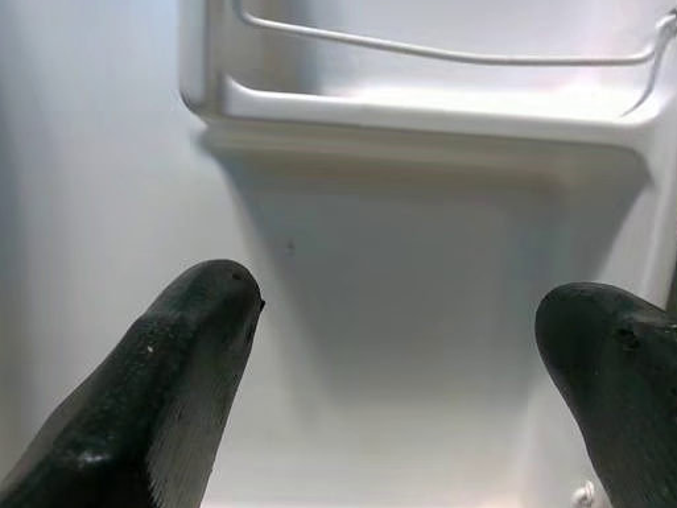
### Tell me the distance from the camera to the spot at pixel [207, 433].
7.8cm

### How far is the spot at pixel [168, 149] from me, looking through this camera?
27.8cm

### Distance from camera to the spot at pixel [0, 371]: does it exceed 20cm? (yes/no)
yes

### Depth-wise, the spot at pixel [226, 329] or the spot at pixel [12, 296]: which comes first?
the spot at pixel [226, 329]

